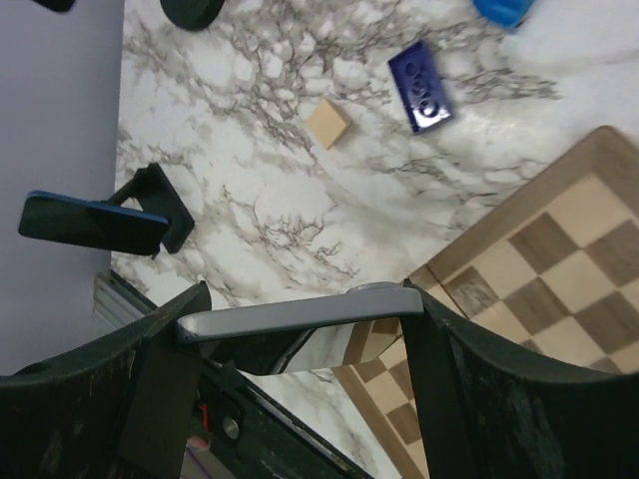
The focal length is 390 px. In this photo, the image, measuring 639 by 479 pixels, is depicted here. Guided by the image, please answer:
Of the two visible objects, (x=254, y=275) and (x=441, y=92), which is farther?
(x=254, y=275)

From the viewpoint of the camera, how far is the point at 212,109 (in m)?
0.45

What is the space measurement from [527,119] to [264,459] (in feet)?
1.55

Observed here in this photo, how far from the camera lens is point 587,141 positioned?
0.23m

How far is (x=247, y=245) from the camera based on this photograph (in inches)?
17.80

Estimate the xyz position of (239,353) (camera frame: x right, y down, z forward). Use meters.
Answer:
(-0.026, 0.035, 0.121)

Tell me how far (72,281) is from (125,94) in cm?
33.2

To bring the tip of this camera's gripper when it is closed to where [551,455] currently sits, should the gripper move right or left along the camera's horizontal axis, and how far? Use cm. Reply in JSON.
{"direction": "right", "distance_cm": 3.8}

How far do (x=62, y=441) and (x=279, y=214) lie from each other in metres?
0.36

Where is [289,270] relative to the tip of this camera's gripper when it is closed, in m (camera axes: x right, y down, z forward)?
(-0.029, 0.012, 0.271)

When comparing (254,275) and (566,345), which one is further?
(254,275)

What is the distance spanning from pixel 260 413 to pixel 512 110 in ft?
1.40

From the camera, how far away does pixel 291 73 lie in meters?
0.38

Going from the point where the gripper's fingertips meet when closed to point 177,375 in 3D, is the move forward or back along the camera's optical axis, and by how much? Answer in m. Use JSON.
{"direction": "back", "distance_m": 0.035}

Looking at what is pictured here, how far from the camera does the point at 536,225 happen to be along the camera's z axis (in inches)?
9.97

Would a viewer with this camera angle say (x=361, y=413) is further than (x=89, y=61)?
No

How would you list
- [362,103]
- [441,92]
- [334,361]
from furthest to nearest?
[362,103]
[441,92]
[334,361]

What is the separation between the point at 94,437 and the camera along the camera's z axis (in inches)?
2.91

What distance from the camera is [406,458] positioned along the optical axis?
0.34 metres

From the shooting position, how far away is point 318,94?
0.37 meters

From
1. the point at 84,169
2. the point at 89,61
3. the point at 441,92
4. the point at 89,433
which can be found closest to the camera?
the point at 89,433

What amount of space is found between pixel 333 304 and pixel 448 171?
234 millimetres

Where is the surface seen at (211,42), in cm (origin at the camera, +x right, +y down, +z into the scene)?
(-12.5, -22.5, 43.9)

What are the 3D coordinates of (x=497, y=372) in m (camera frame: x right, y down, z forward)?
(0.030, 0.023, 0.067)

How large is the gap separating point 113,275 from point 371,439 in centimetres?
51.7

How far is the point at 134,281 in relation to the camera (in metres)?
0.62

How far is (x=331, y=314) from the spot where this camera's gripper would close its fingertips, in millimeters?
45
